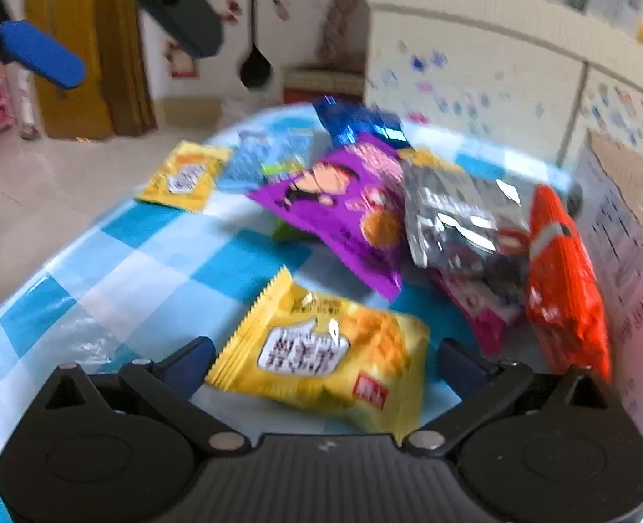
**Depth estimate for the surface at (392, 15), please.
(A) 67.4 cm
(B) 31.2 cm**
(B)

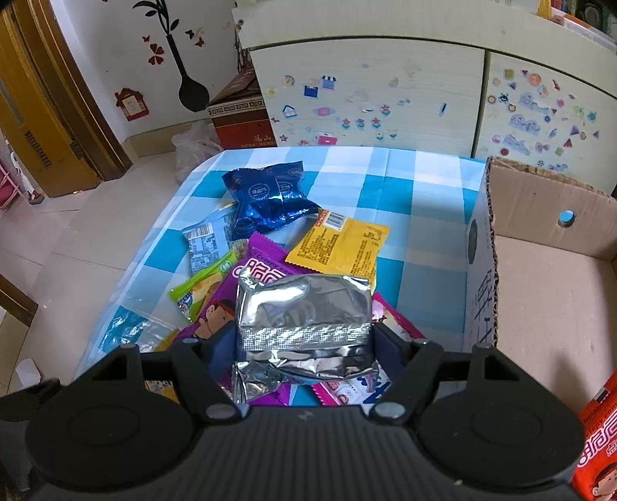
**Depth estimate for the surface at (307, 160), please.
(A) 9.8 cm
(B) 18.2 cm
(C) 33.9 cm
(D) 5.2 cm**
(C)

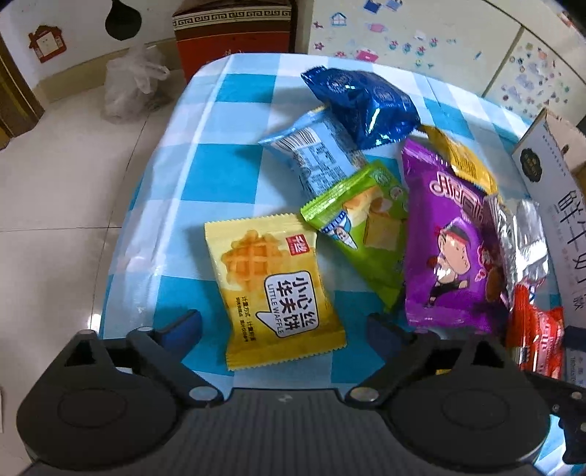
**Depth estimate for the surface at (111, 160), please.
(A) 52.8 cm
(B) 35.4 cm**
(A)

